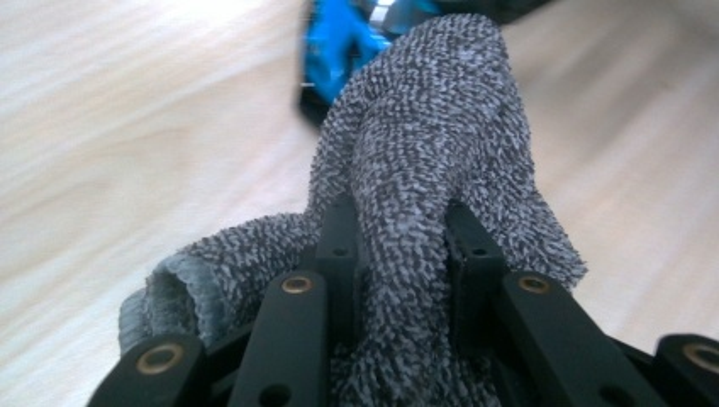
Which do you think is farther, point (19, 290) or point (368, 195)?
point (19, 290)

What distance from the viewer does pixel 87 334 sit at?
12.5 centimetres

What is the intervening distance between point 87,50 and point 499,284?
18.9cm

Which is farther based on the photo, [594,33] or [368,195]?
[594,33]

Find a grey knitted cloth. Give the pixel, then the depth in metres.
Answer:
(441, 143), 0.088 metres

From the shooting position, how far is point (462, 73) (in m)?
0.09

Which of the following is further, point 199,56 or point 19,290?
point 199,56

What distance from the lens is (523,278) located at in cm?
6.9

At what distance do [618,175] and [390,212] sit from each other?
0.15 metres

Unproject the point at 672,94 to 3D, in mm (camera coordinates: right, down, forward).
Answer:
(161, -57, 188)

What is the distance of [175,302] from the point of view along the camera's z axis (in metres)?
0.08

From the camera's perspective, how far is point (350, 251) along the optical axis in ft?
0.24

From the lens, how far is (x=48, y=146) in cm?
14.4

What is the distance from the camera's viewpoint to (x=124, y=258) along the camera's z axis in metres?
0.13

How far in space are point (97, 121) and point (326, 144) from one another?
4.37 inches

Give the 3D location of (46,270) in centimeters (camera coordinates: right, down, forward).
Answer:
(-11.2, 2.4, 13.0)

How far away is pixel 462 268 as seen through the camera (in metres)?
0.07

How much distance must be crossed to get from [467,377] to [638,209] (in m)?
0.14
